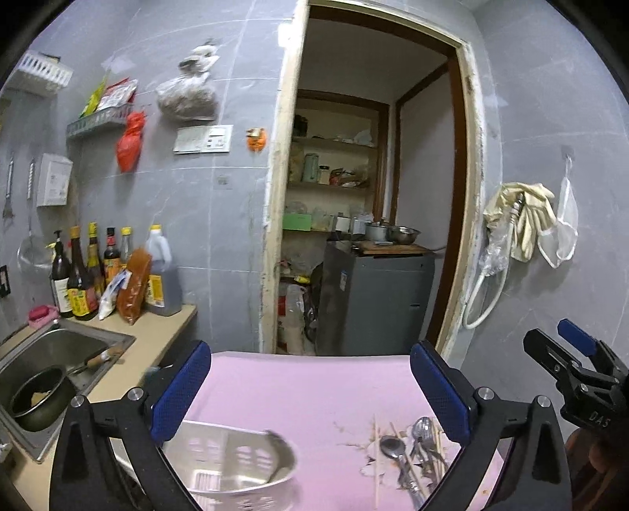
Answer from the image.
Question: Depth check: which is nearer the camera, the spot at (199, 169) or the spot at (305, 340)?
Answer: The spot at (199, 169)

Question: the spot at (394, 276) further than 1700 mm from cam
Yes or no?
Answer: No

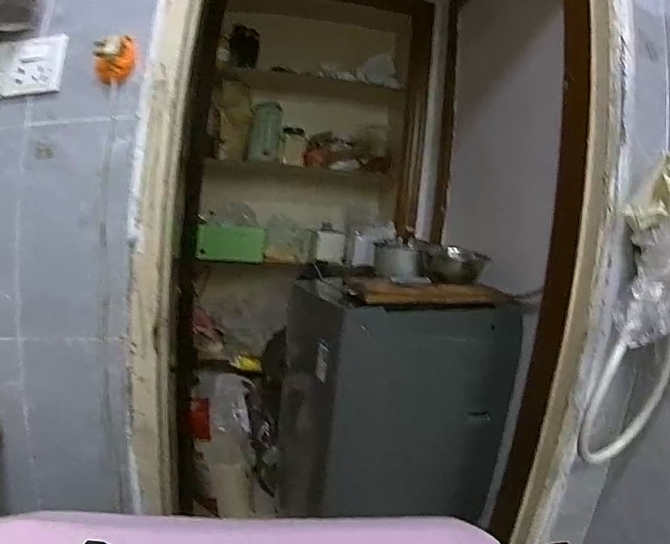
Question: Depth check: which is nearer the camera, the spot at (3, 486) or the spot at (217, 265)?
Answer: The spot at (3, 486)

Question: the spot at (249, 227) further than 3000 mm from cam
Yes or no?
Answer: No

